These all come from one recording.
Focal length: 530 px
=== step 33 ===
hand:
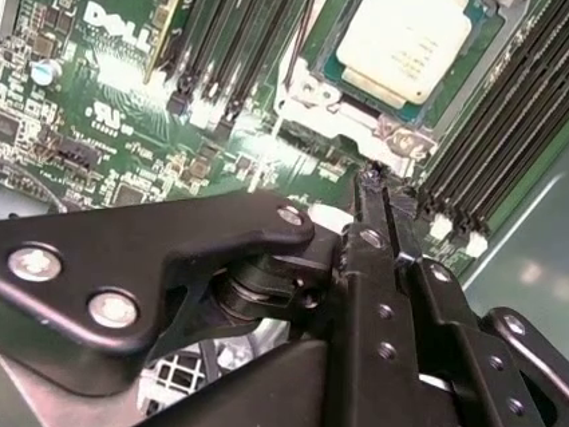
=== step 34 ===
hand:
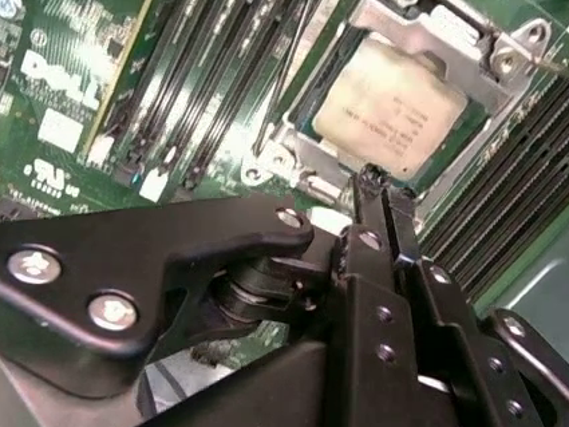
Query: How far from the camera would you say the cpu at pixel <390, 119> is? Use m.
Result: 0.180
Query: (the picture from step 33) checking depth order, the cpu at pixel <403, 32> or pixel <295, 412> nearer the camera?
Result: pixel <295, 412>
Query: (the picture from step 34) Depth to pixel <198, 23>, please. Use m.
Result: 0.174
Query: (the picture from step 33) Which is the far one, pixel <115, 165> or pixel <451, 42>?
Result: pixel <115, 165>
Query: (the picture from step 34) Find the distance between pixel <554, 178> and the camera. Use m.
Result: 0.192
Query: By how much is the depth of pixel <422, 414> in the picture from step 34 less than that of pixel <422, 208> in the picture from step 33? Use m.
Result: 0.158
